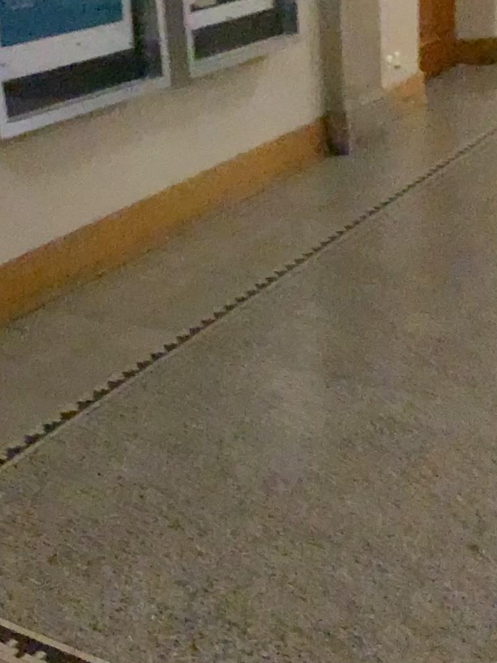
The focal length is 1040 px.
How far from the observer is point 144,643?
2206mm

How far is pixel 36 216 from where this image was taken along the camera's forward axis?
4128 millimetres

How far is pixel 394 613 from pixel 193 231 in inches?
114

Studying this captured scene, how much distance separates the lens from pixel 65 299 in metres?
4.13

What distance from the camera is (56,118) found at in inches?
158

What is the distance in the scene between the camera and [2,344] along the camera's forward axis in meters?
3.76

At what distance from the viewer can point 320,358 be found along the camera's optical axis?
3.45 m

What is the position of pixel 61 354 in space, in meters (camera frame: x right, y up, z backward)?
(-0.66, -0.08, -3.64)

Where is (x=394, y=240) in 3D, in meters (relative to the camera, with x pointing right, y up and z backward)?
(0.63, 0.39, -4.51)

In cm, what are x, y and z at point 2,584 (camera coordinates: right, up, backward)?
(-57, -59, -242)

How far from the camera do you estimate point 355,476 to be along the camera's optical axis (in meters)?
2.78

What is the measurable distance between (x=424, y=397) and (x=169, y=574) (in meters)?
1.07

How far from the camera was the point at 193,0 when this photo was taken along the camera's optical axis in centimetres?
471

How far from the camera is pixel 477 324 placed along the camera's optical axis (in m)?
3.62
